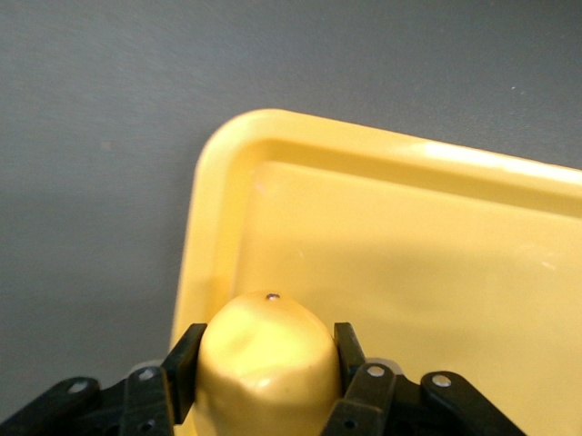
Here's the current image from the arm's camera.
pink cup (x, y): No pink cup in this image
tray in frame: Yes
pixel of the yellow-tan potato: (266, 364)
